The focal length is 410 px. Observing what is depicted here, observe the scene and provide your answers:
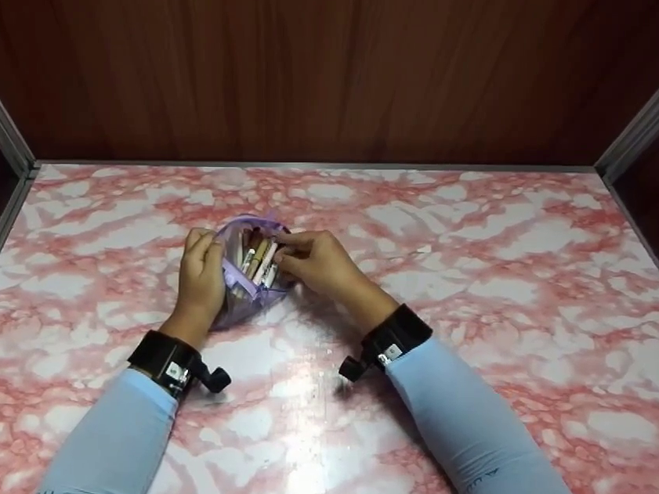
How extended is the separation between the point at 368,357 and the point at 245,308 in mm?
183

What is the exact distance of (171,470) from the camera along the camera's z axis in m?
0.478

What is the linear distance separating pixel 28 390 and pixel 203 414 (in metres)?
0.245

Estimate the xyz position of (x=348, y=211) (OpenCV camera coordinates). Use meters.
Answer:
(0.033, -0.065, 0.768)

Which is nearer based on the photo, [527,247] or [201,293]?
[201,293]

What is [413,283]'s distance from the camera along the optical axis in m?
0.690

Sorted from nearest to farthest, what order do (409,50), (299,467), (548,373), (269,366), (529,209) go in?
1. (299,467)
2. (269,366)
3. (548,373)
4. (409,50)
5. (529,209)

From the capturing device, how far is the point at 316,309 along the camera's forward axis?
64.1cm

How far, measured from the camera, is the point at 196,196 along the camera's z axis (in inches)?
29.38

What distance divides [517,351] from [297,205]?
417 mm

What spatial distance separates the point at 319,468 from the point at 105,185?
614mm

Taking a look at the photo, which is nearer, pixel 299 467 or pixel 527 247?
pixel 299 467

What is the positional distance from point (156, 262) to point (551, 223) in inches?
27.56

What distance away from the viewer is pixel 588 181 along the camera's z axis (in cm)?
89.1

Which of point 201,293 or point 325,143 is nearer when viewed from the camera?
point 201,293

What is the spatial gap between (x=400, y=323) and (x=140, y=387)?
32.7 cm

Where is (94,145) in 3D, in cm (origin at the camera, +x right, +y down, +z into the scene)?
(-47.3, -20.5, 77.7)

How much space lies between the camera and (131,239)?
0.670 metres

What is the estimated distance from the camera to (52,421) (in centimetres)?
48.7

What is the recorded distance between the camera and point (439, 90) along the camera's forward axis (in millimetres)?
778

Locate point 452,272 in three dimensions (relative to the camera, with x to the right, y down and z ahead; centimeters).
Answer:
(19.7, 4.3, 71.4)

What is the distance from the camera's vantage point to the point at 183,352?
0.503m

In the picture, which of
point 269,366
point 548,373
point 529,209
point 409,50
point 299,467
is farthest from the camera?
point 529,209
